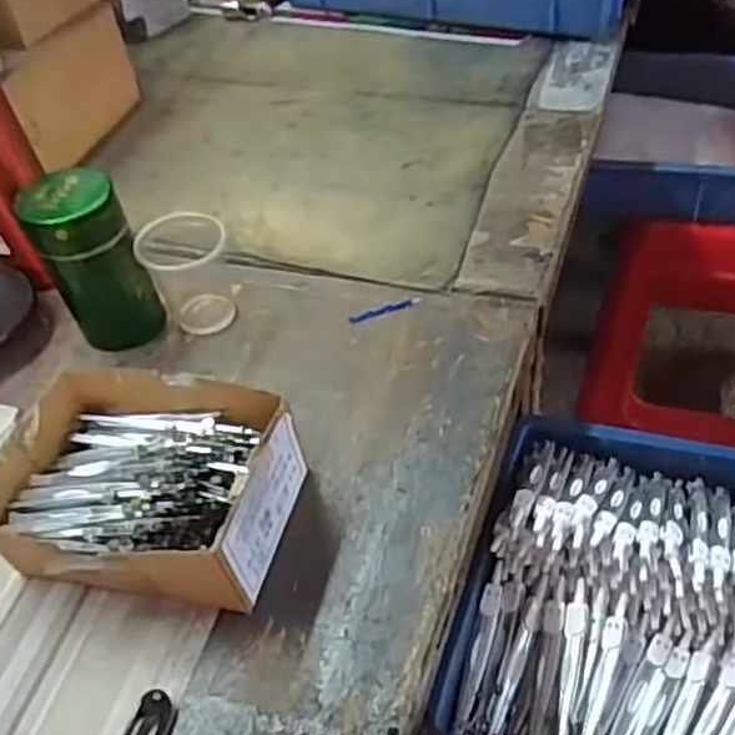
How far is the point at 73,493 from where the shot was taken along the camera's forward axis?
455mm

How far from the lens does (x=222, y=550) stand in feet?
1.327

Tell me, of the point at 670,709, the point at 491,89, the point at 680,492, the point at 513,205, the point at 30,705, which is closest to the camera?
the point at 30,705

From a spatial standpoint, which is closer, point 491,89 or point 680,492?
point 680,492

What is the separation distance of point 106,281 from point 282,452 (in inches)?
8.06

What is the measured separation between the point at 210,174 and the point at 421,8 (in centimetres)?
34.4

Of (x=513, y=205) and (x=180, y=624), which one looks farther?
(x=513, y=205)

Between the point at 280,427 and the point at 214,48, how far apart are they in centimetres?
61.9

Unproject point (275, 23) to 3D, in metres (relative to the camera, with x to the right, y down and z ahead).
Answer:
(-0.103, -0.397, 0.972)

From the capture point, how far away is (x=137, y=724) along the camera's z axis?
40.2 cm

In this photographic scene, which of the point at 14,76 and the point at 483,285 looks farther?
the point at 14,76

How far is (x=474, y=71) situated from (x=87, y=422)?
1.844 feet

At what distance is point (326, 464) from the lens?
20.19 inches

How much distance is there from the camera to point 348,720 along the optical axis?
0.389 metres

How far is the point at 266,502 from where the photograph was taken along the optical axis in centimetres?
45.4

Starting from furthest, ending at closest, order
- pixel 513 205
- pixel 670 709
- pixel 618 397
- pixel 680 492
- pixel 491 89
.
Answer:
pixel 618 397 → pixel 491 89 → pixel 513 205 → pixel 680 492 → pixel 670 709

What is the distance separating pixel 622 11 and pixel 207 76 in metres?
0.457

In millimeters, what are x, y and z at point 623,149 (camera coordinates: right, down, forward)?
(326, -274, 987)

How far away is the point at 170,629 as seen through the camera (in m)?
0.442

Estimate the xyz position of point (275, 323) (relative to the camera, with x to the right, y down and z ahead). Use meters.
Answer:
(-0.070, -0.032, 0.619)

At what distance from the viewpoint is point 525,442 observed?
0.602 meters

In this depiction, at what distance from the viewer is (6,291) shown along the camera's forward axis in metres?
0.645

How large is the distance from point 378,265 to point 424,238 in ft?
0.158
